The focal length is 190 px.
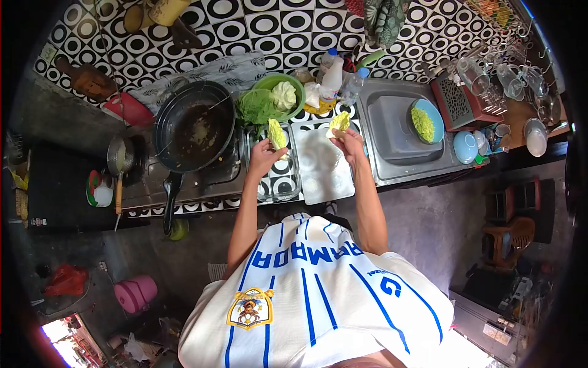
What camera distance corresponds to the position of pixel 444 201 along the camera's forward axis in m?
1.602

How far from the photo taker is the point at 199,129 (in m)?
0.583

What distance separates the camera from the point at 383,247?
0.417 metres

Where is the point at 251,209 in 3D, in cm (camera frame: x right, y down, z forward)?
(-10.9, 8.3, 48.8)

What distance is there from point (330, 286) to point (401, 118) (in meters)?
0.767

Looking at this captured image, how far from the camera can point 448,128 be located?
725mm

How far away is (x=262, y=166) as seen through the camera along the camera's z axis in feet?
1.694

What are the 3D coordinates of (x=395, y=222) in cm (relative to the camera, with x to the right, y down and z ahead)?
(97.2, 41.6, 155.9)

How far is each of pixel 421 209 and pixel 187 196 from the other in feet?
6.436

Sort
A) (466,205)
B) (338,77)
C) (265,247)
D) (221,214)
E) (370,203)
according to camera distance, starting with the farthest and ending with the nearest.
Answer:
(466,205)
(221,214)
(338,77)
(370,203)
(265,247)

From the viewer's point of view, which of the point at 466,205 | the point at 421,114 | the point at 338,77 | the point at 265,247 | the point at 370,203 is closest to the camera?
the point at 265,247

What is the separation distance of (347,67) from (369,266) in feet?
2.172

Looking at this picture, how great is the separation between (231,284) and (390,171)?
0.744 m

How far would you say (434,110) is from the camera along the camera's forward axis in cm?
64.7

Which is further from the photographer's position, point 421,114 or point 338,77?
point 421,114

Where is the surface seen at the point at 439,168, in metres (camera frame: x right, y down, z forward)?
(0.739, -0.047, 0.735)

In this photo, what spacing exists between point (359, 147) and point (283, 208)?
105.2 cm

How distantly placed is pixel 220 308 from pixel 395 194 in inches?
69.45

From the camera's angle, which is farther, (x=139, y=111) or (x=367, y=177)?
(x=139, y=111)

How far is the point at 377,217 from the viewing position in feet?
1.510

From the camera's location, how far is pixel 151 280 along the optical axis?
50.45 inches

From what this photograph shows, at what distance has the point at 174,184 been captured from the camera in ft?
1.577

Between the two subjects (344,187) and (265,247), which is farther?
(344,187)
